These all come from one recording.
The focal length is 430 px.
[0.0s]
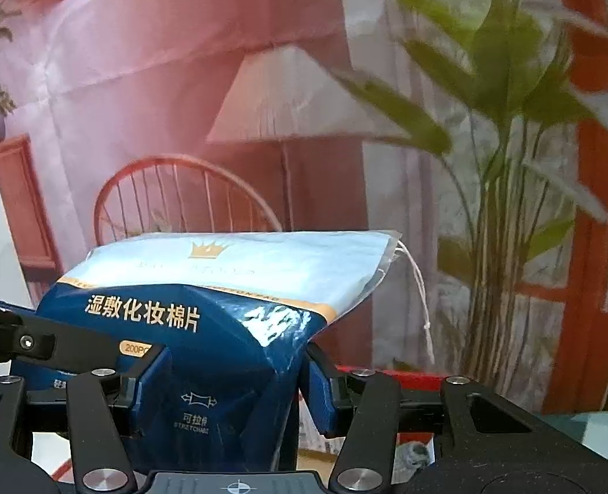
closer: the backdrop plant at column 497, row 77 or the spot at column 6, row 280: The backdrop plant at column 497, row 77.
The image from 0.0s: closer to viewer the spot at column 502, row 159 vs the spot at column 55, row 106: The spot at column 502, row 159.
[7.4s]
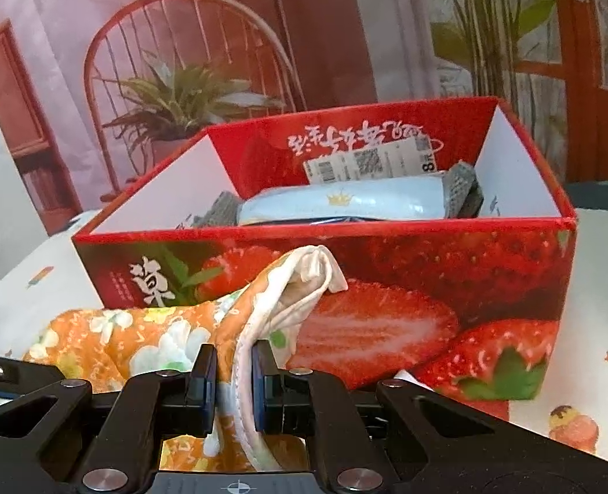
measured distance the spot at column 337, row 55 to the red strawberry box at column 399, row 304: 0.469 m.
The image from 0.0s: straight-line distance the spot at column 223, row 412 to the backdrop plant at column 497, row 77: 0.494 m.
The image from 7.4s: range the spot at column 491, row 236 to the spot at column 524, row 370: 0.099 m.
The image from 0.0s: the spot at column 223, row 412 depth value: 0.123 m.
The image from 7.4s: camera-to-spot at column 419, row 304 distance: 0.224 m.
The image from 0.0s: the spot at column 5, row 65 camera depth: 0.715 m.
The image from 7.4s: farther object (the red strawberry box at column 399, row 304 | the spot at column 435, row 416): The red strawberry box at column 399, row 304.
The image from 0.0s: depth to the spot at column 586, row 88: 0.418 m.
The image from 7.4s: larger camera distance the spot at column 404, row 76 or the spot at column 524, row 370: The spot at column 404, row 76.
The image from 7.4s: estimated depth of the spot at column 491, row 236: 0.191 m.
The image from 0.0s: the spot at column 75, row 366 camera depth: 0.129 m.
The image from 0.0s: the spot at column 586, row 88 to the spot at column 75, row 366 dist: 0.565 m.
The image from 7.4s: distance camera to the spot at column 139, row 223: 0.334 m.
